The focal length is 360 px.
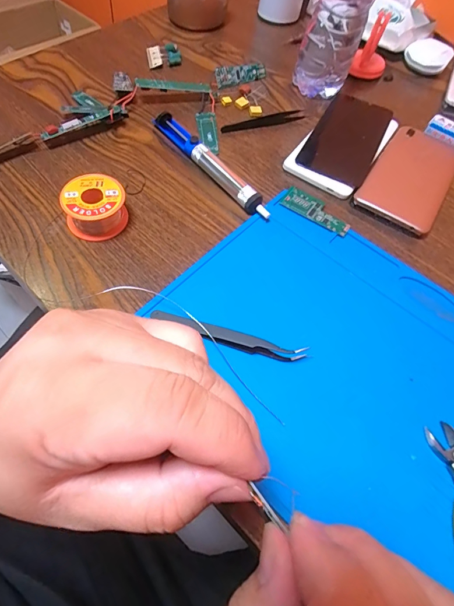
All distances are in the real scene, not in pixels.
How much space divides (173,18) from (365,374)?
57.1 cm

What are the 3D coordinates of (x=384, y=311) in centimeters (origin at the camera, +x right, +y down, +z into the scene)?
(12.6, 0.5, 31.5)

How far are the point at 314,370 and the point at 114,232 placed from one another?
0.669 ft

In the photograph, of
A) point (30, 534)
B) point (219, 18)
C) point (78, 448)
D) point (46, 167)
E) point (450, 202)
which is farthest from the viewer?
point (219, 18)

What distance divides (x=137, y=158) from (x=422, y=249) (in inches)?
11.58

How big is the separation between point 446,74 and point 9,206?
1.943 ft

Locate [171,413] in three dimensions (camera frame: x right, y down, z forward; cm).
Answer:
(-1.7, 3.2, 10.7)

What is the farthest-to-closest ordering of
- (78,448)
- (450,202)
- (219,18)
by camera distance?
(219,18) > (450,202) > (78,448)

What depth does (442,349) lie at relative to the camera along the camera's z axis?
0.989 ft

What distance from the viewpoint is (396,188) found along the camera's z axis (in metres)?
0.381

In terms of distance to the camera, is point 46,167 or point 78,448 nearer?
point 78,448

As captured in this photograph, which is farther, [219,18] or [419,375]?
[219,18]

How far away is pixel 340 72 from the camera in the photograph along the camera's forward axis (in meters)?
0.430

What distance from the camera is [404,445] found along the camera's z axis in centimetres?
26.6

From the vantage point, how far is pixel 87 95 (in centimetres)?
40.9

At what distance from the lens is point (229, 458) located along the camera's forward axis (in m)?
0.117

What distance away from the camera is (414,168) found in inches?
15.83

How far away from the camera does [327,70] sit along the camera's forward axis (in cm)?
42.6

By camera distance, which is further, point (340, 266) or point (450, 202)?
point (450, 202)

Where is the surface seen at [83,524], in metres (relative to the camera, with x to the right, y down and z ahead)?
(-0.052, 0.077, 0.127)

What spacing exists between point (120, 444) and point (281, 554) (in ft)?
0.196

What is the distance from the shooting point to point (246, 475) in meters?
0.125

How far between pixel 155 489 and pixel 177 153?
344 millimetres
